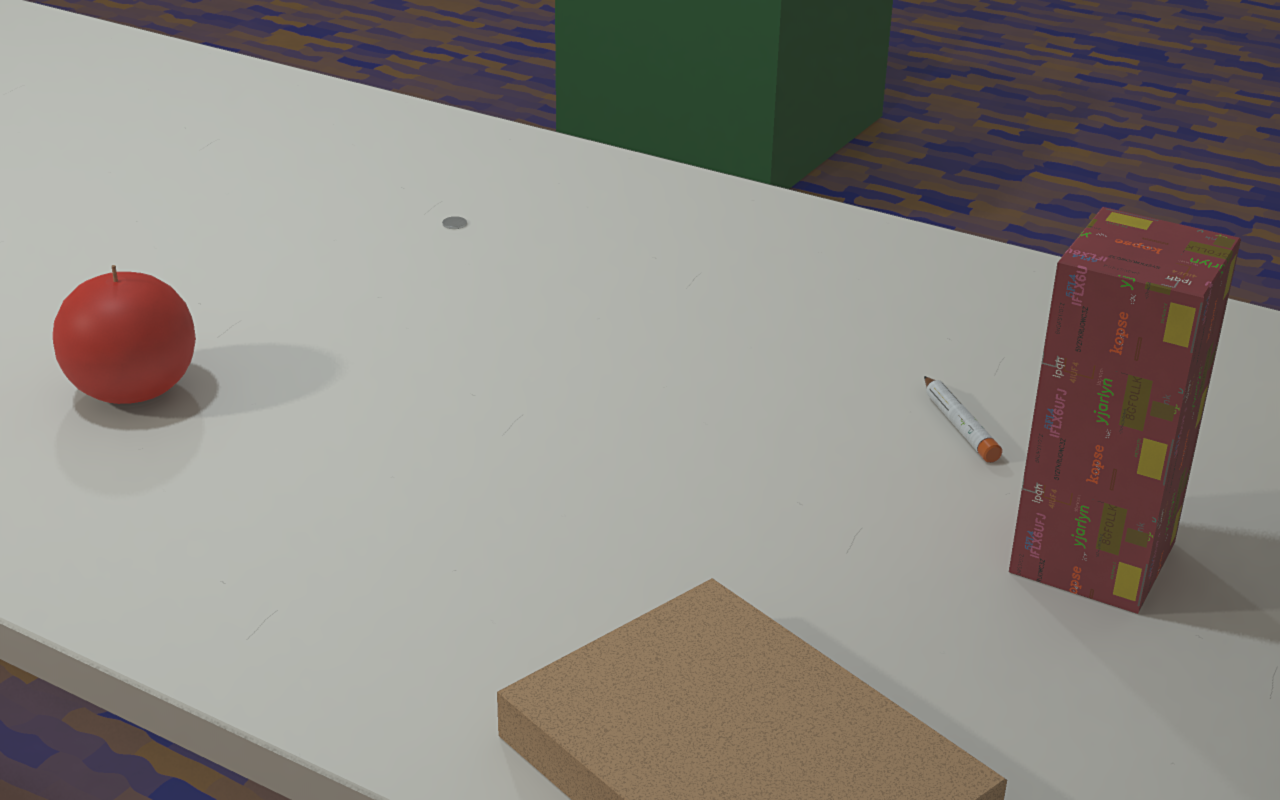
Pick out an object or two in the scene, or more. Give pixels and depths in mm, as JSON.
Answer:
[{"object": "coin", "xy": [454, 222], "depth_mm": 1279}, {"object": "marker", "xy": [963, 420], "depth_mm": 1033}]

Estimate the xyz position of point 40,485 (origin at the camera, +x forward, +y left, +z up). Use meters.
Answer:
(0.978, 0.341, -0.049)

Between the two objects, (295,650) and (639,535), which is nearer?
(295,650)

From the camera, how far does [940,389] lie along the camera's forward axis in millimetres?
1062

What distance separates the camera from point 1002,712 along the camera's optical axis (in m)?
0.825

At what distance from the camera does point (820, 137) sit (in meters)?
3.009

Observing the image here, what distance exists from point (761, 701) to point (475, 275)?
0.510m

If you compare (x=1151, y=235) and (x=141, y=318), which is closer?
(x=1151, y=235)

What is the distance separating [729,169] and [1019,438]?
191.3 cm

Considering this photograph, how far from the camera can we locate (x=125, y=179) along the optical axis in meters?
1.341

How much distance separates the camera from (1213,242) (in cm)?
84.5

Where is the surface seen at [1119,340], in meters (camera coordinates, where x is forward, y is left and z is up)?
(0.827, -0.231, 0.029)

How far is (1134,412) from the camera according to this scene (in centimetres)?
84.0

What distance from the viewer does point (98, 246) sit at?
4.068ft

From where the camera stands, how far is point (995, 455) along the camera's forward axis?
3.315 ft

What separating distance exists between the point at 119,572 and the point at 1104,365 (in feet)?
1.700

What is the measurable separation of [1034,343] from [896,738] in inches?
17.41

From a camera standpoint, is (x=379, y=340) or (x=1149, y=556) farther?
(x=379, y=340)
